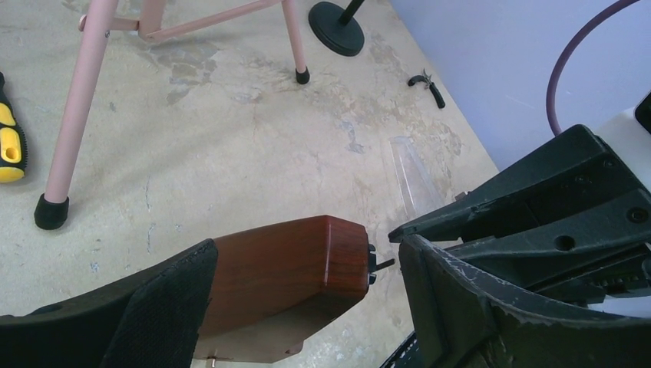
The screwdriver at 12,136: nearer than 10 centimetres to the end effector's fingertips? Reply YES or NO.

NO

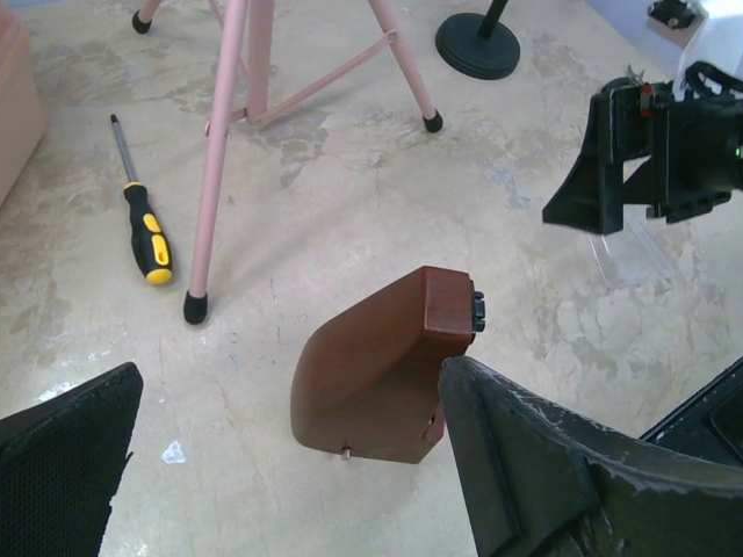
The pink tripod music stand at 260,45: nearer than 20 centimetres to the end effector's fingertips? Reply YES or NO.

NO

